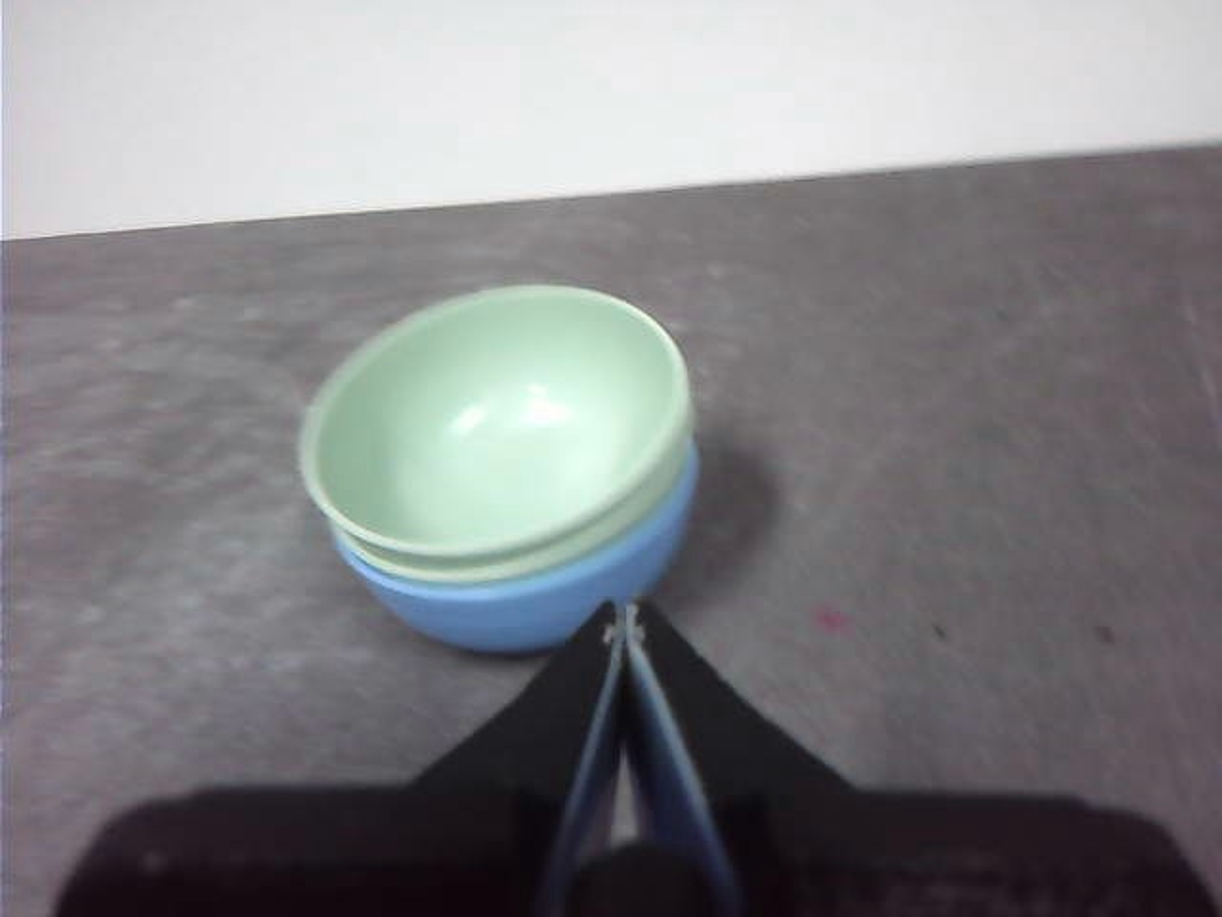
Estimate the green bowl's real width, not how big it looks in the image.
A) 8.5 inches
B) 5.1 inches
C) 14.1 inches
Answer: B
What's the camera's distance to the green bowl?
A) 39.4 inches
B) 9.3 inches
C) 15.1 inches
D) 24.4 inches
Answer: C
